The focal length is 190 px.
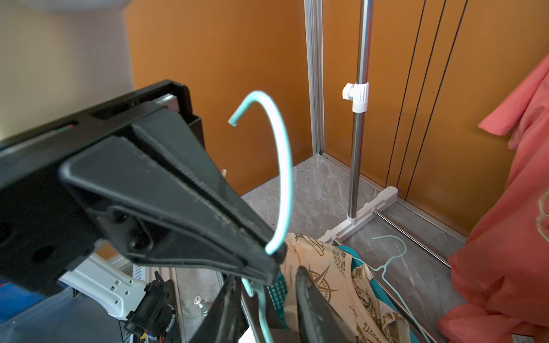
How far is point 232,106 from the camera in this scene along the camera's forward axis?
656 mm

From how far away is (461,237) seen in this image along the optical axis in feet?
1.700

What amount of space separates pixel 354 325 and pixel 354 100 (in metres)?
0.380

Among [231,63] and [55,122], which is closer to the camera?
[55,122]

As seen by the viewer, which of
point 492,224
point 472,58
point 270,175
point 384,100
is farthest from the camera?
point 270,175

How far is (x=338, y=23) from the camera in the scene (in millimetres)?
599

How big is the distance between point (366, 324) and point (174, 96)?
44.0cm

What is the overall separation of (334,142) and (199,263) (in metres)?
0.845

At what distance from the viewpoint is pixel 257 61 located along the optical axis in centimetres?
63.4

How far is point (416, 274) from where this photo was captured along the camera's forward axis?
1.544 feet

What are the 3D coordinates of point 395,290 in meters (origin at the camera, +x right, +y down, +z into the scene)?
(0.298, 0.270, 0.452)

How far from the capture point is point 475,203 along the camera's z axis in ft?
1.556

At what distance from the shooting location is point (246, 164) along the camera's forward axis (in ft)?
2.587

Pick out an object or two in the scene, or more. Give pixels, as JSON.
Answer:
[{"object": "spare hanger", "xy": [385, 267]}]

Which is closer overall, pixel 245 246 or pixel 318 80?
pixel 245 246

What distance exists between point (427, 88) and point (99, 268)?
2.579 feet

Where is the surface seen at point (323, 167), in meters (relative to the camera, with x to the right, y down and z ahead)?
(0.237, -0.003, 0.835)

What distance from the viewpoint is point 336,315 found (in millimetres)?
350
